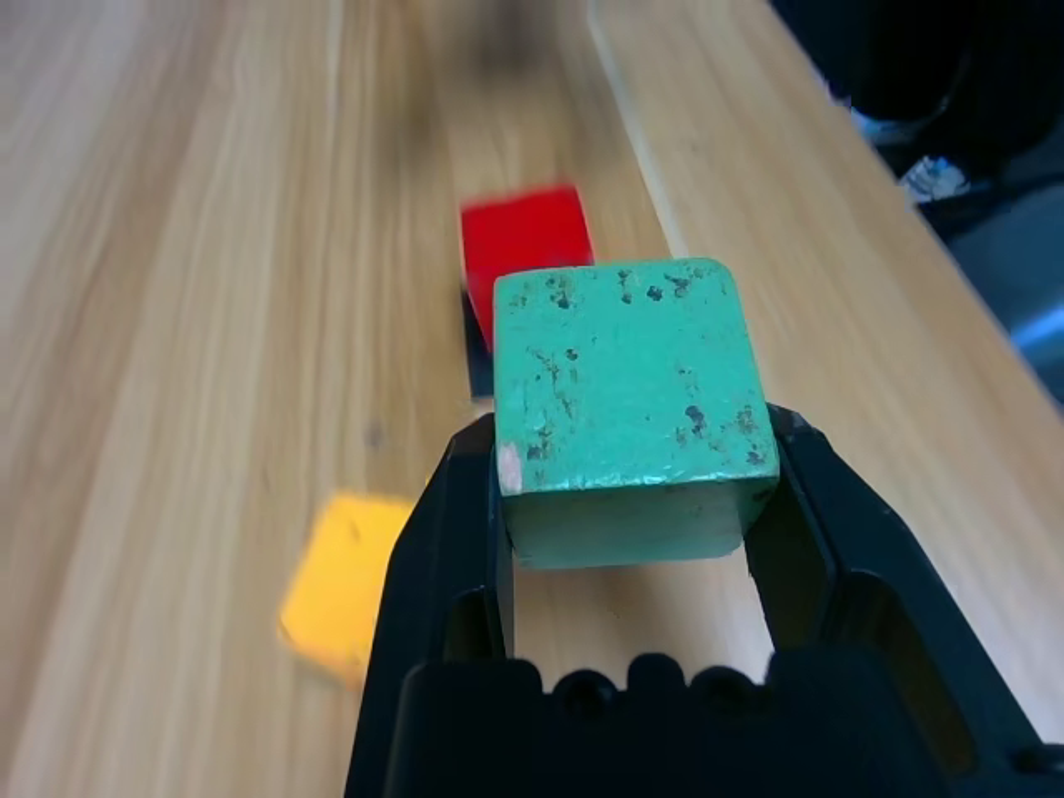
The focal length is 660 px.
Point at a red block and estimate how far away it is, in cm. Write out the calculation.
Location: (529, 231)
Edge pixels: (467, 281), (590, 252)
Apparent size = √((590 − 467)² + (281 − 252)²) = 126 px
Actual size ≈ 3.9 cm
Depth = focal length × actual size / apparent size = 660 × 3.9 / 126 = 20.4 cm
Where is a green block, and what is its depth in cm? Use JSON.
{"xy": [637, 456], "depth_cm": 9.4}
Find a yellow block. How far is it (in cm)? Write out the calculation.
Location: (334, 594)
Edge pixels: (317, 662), (364, 498)
Apparent size = √((364 − 317)² + (662 − 498)²) = 171 px
Actual size ≈ 4.0 cm
Depth = focal length × actual size / apparent size = 660 × 4.0 / 171 = 15.4 cm
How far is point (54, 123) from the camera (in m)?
0.372
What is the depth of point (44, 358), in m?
0.268
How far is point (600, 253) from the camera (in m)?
0.257
